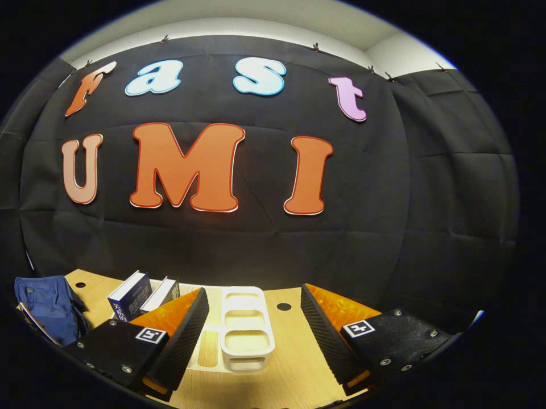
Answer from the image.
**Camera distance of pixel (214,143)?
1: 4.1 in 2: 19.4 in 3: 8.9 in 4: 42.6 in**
2

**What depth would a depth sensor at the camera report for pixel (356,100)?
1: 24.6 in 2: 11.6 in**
1

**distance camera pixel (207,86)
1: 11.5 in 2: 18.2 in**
2

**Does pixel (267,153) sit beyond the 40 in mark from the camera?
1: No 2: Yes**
1

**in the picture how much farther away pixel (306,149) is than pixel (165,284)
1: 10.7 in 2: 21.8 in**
1

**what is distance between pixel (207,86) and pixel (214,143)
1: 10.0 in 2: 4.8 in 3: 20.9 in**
1

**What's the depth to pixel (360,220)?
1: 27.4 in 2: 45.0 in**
1

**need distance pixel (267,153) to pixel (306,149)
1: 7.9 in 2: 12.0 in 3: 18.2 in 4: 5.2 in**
4

